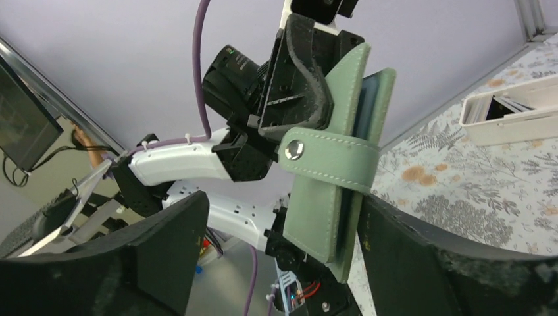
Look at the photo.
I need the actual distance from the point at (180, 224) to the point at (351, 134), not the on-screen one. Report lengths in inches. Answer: Best guess: 3 in.
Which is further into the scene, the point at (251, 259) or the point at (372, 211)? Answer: The point at (251, 259) is further away.
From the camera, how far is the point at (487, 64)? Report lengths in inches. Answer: Maybe 30 in.
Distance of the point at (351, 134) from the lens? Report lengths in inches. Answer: The point at (351, 134) sits about 5 in away.
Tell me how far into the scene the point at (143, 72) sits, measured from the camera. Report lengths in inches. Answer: The point at (143, 72) sits about 25 in away.
